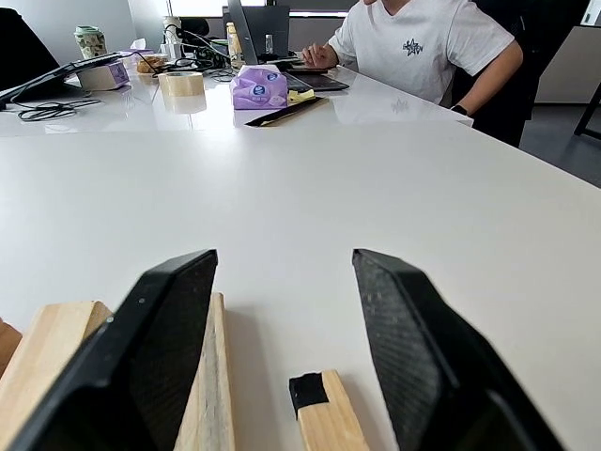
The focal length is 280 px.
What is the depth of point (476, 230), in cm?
24.2
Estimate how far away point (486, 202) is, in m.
0.28
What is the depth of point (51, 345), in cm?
13.9
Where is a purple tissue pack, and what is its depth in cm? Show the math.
Location: (259, 88)
Endpoints: (230, 87), (287, 87)
Span in pixels = 287 − 230 = 57 px
Actual span ≈ 11.6 cm
Depth = focal length × actual span / span in pixels = 280 × 11.6 / 57 = 57.0 cm
